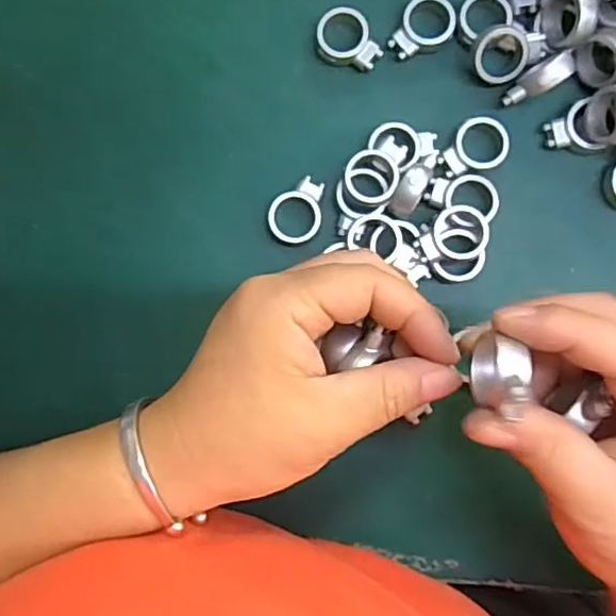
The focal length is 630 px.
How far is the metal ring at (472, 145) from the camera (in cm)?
30.4
